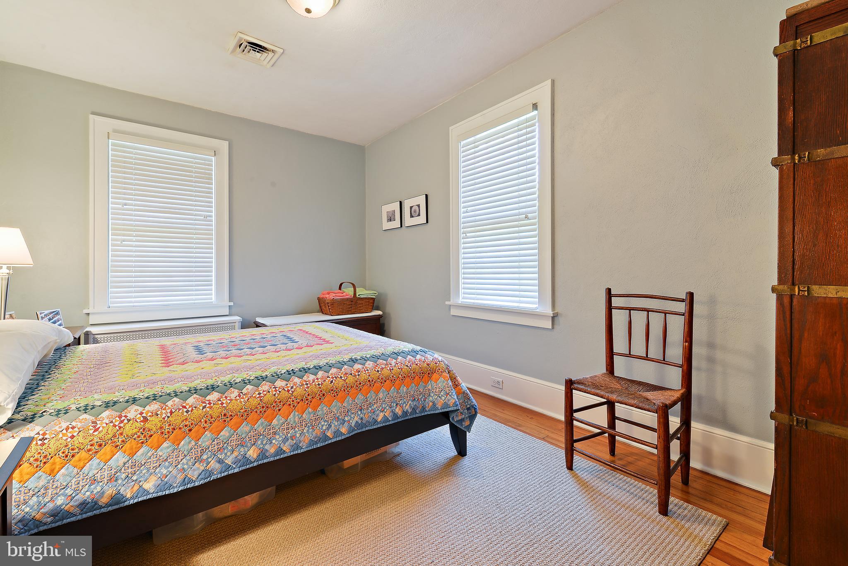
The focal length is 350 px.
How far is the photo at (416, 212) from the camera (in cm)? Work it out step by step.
Edges: (415, 196), (415, 225)
Physical span ≈ 28.1 cm
Apparent span = 225 - 196 = 29 px
Distance from the camera = focal length · physical span / apparent span = 350 · 28.1 / 29 = 339.1 cm
